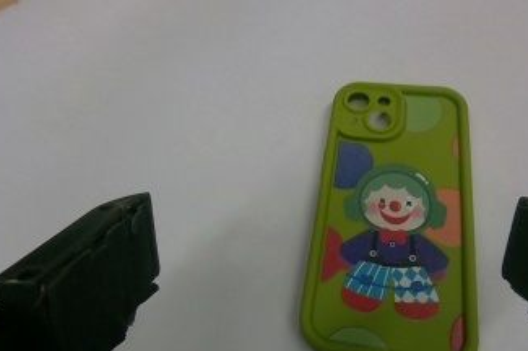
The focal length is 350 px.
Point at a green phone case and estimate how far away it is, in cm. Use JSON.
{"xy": [389, 312], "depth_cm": 15.4}
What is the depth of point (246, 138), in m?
0.216
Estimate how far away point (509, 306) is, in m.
0.161
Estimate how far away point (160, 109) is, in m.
0.235
